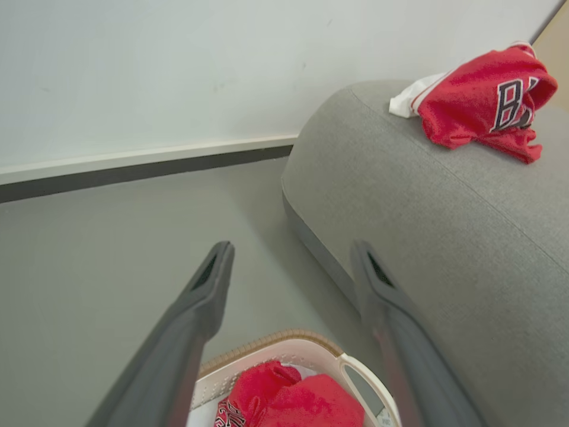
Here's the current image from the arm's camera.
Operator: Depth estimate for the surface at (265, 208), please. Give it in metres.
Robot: 0.685
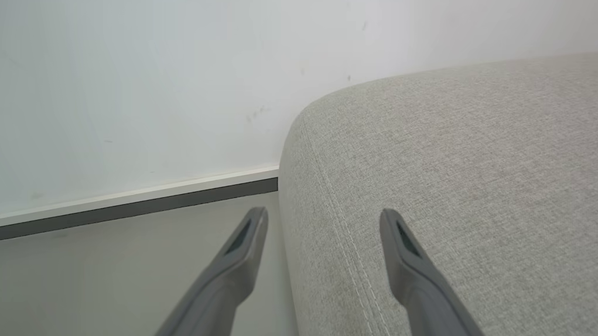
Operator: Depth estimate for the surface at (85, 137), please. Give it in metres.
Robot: 0.577
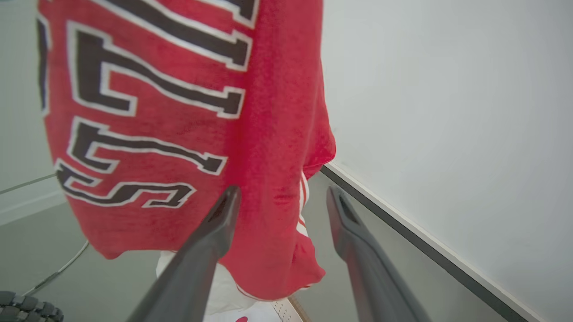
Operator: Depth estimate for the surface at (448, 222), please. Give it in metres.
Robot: 0.572
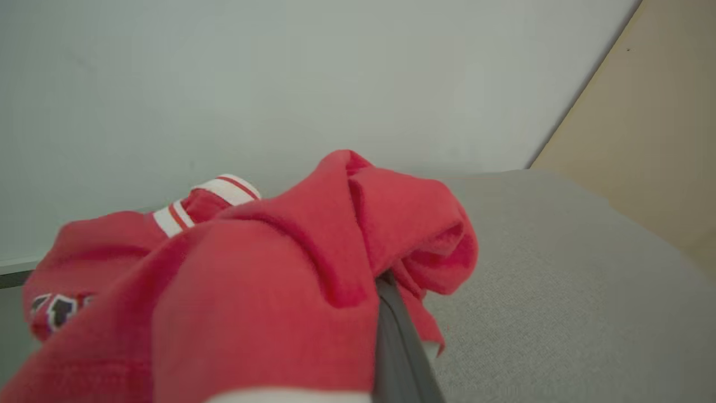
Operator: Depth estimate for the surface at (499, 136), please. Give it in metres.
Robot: 0.791
